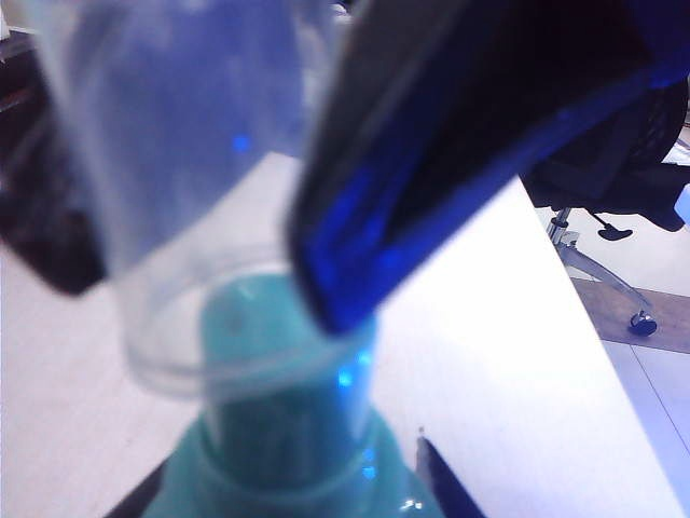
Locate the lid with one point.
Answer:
(184,216)

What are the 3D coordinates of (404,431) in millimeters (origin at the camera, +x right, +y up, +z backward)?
(17, -58, -168)

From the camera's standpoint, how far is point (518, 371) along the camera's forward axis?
0.199 m

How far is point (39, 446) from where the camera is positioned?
0.469 feet

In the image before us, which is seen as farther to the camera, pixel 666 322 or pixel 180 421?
pixel 666 322

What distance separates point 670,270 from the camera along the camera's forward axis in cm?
144.9

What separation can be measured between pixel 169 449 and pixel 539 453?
12.2cm

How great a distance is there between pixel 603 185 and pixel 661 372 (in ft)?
1.702

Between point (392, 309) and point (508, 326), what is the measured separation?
53 mm

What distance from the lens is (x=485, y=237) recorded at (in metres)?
0.281

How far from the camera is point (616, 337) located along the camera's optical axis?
1219mm

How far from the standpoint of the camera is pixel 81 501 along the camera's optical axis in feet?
0.436

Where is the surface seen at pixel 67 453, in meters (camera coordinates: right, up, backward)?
(-0.083, -0.056, -0.143)

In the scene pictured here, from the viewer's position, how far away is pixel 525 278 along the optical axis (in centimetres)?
25.4

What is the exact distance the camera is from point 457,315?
0.728 feet

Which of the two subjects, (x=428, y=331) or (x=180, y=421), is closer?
(x=180, y=421)

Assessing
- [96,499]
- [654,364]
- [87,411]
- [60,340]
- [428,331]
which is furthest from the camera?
[654,364]
